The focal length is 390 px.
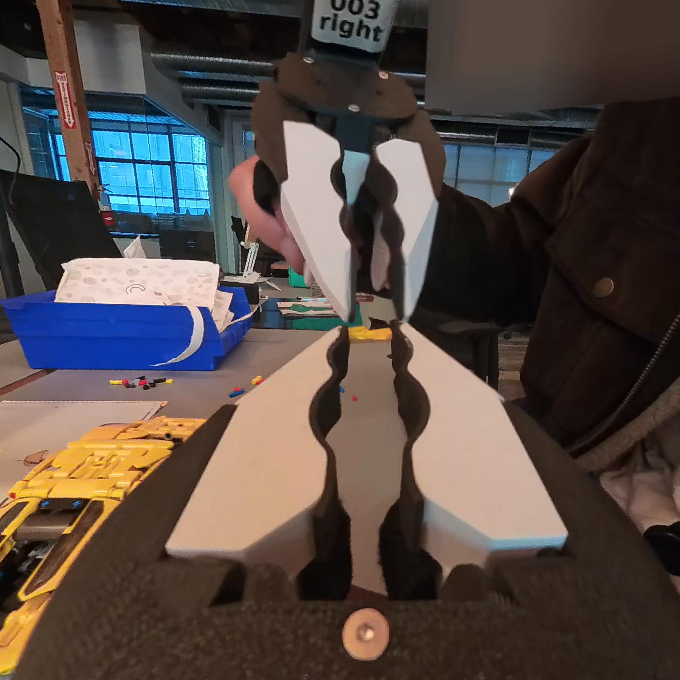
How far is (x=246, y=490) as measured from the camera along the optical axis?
73mm

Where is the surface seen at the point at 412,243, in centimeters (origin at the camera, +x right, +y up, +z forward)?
(3.2, 3.9, 16.2)

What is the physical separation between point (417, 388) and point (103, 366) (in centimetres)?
63.7

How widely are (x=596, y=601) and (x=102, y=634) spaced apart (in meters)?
0.070

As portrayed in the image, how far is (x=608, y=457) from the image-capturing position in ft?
0.891

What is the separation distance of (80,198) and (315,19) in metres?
1.705

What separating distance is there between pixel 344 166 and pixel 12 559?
264mm

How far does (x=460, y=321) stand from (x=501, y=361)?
22.80 inches

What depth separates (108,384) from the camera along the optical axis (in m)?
0.564

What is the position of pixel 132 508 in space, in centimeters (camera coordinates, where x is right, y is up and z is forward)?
(-3.6, -3.1, 7.2)

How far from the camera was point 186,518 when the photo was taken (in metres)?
0.069

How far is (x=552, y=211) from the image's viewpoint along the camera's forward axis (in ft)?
1.069

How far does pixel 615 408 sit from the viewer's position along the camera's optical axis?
0.263 metres

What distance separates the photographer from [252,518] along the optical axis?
0.068 meters

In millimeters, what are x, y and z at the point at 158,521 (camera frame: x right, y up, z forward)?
(-31, -32, 69)

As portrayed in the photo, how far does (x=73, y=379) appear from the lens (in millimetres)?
581

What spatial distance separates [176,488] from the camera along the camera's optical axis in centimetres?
7.5
